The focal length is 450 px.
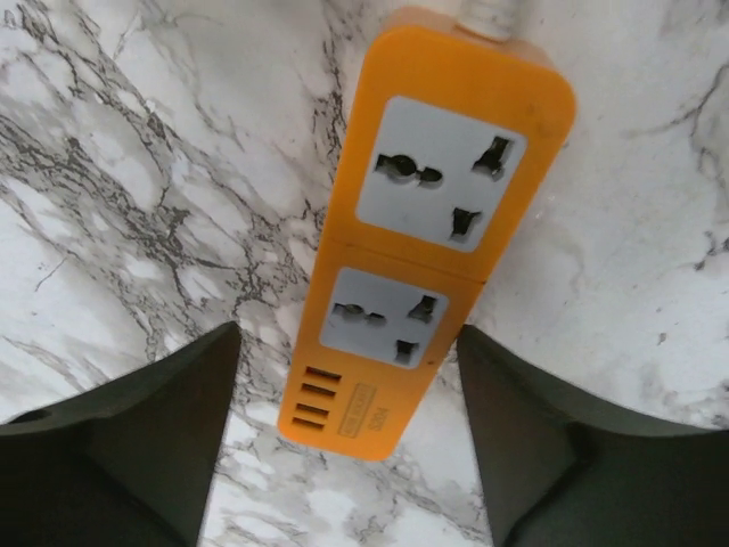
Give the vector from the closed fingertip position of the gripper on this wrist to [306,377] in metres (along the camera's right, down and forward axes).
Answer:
(-0.015, 0.016, 0.008)

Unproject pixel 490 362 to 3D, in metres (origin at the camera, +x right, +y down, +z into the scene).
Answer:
(0.030, 0.021, 0.110)

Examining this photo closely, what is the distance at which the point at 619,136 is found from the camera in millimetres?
127

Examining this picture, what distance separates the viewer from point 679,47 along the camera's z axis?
0.369 feet

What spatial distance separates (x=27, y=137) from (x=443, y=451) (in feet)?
0.731

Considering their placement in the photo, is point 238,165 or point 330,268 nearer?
point 330,268

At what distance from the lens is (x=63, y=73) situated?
138mm

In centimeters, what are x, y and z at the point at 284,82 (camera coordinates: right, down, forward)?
(-2.5, -5.8, 13.1)

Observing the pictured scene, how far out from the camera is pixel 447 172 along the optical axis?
10.5 cm

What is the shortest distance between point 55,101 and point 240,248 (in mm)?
76

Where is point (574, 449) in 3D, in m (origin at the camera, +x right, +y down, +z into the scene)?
(0.030, 0.025, 0.065)

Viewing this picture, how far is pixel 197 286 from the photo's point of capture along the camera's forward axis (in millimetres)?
184

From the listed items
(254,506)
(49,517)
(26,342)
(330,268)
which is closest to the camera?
(49,517)

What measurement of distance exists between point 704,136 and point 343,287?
0.110 metres

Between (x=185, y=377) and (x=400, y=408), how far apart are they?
8.3cm

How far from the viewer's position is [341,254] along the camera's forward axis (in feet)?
0.401

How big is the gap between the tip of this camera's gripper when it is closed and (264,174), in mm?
61

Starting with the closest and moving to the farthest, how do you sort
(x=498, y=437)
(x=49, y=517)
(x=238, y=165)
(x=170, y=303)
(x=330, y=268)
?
(x=49, y=517) < (x=498, y=437) < (x=330, y=268) < (x=238, y=165) < (x=170, y=303)

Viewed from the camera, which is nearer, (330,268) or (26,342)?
(330,268)

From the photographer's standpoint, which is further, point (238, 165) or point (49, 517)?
point (238, 165)

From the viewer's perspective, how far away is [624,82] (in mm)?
119

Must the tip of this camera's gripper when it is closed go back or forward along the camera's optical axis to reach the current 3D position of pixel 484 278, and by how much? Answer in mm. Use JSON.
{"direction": "back", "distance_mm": 27}

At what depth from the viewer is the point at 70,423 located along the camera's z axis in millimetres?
70

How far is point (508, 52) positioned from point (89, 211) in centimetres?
15.7

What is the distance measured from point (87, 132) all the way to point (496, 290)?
15.3 cm

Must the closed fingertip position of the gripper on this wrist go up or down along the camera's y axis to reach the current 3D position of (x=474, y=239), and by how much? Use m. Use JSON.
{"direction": "up", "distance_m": 0.029}

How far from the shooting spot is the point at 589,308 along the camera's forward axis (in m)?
0.164
